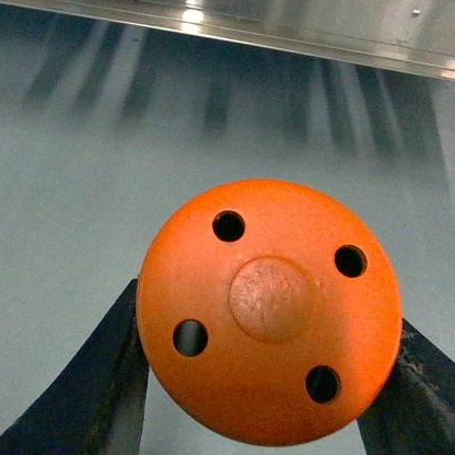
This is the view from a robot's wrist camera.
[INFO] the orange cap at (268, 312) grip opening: 4.4cm.
